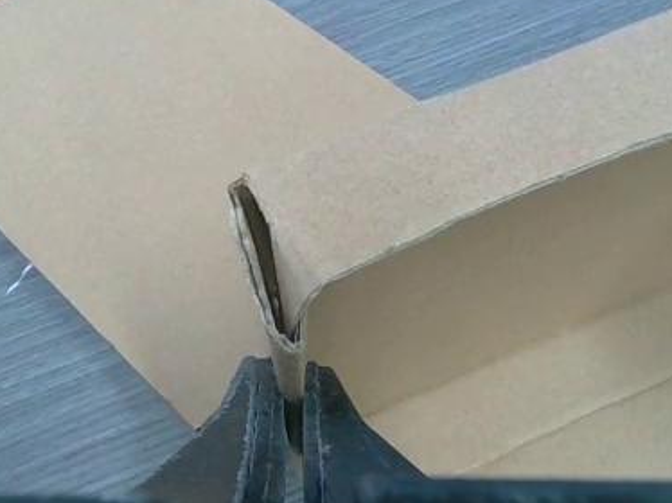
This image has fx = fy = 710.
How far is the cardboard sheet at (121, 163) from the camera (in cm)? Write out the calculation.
Real span: about 12.9 cm
Opposite edges: (29, 256), (277, 8)
Apparent span = sqrt((277 - 29)^2 + (256 - 8)^2) = 351 px
Distance = focal length * real span / apparent span = 710 * 12.9 / 351 = 26.1 cm
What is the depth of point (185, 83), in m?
0.26
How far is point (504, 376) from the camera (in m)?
0.23
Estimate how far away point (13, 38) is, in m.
0.27
